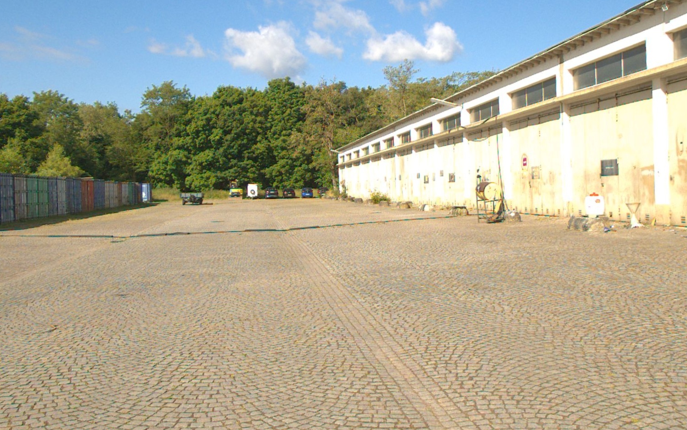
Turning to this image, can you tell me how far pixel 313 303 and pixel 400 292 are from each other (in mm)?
1349

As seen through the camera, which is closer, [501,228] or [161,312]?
[161,312]

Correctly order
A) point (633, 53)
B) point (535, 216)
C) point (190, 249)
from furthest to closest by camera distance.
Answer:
1. point (535, 216)
2. point (633, 53)
3. point (190, 249)

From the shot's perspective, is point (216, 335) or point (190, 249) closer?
point (216, 335)

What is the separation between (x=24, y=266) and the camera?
1709 cm

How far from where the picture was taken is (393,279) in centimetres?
1220

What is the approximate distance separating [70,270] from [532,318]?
36.0ft

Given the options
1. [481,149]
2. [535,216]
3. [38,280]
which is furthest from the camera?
[481,149]

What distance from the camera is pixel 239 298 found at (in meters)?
10.5

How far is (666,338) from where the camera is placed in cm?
689

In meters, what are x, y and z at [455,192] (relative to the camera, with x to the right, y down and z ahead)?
(6.04, -1.16, 39.97)

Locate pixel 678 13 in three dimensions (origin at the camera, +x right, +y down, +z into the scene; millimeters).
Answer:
(8391, -4807, 18508)

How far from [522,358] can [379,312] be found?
2.78 meters

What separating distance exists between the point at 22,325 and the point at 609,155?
1865 centimetres

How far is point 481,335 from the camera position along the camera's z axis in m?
7.46

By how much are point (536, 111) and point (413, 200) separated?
22.8 metres

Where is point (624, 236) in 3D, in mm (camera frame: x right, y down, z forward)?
(6683, 480, 17744)

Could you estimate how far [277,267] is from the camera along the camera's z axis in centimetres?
1473

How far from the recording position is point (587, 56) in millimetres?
23508

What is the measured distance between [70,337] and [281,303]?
287cm

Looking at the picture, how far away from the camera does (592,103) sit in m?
23.7

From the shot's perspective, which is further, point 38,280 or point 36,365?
point 38,280

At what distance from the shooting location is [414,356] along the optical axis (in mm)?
6881
